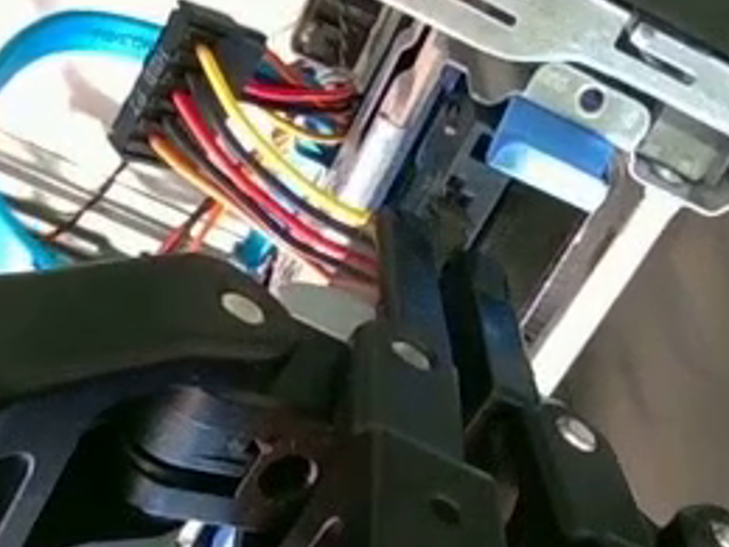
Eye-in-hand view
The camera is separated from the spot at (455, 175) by 16 centimetres.
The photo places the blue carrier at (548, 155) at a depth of 15 centimetres.
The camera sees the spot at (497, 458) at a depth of 12 centimetres.
